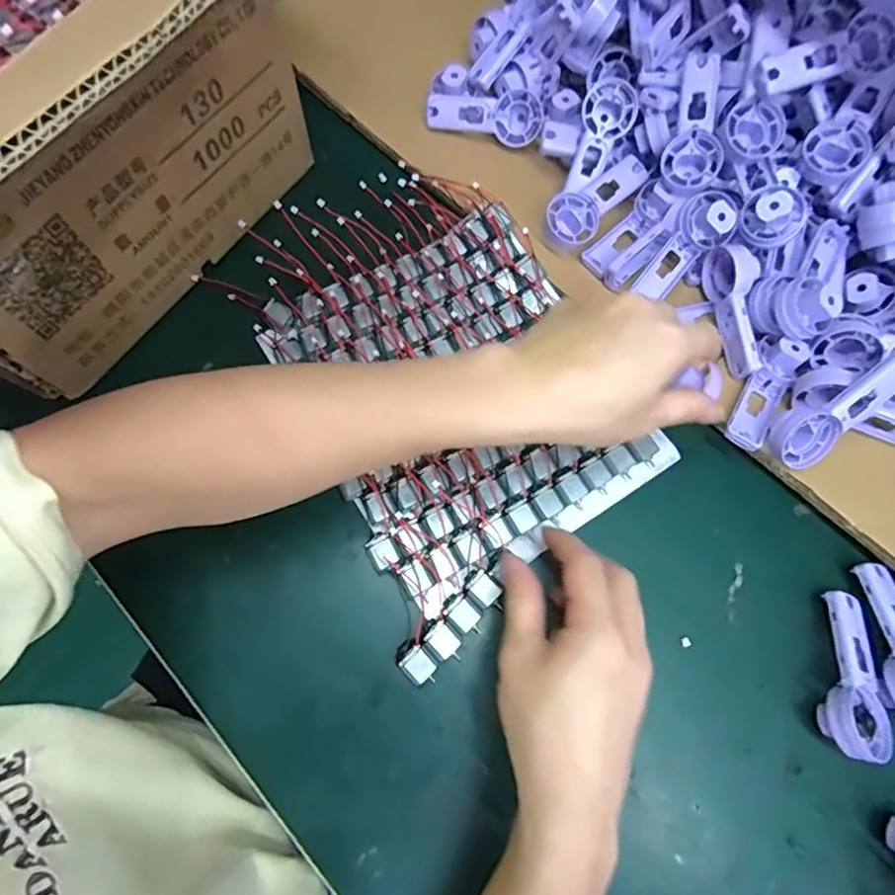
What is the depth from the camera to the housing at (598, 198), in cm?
42.0
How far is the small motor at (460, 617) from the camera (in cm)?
34.7
